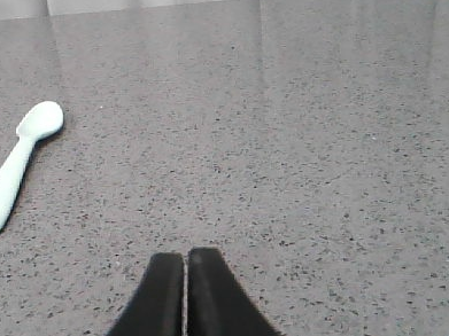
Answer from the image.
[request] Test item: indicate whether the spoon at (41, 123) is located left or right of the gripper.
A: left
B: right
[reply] A: left
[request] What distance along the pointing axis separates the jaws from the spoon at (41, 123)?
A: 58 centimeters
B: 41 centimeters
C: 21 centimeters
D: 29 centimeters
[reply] D: 29 centimeters
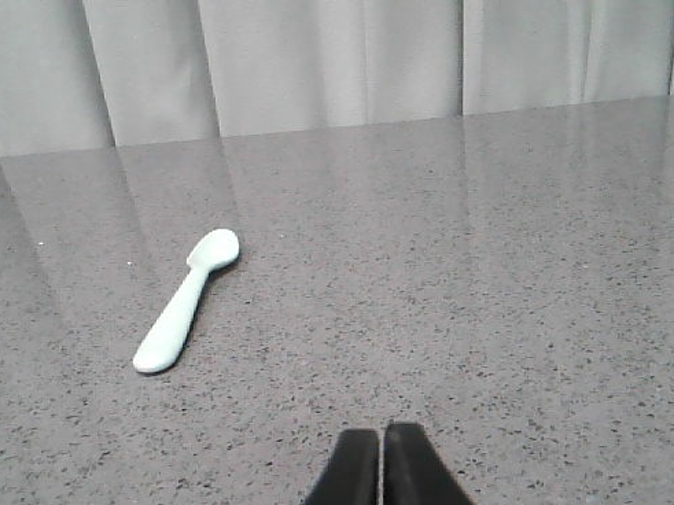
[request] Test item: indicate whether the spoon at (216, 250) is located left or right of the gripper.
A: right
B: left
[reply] B: left
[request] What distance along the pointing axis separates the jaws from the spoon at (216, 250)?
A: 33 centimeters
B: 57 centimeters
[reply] A: 33 centimeters
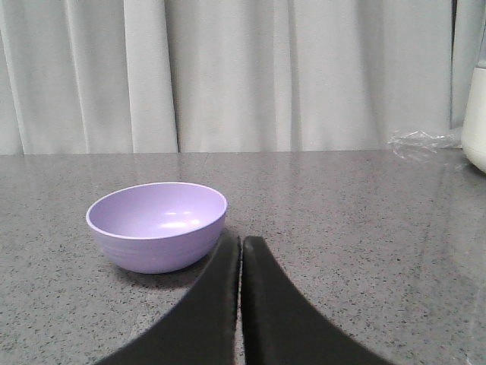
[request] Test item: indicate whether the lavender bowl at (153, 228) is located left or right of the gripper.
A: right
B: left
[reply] B: left
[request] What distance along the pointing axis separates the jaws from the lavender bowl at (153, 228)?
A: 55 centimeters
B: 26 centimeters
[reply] B: 26 centimeters
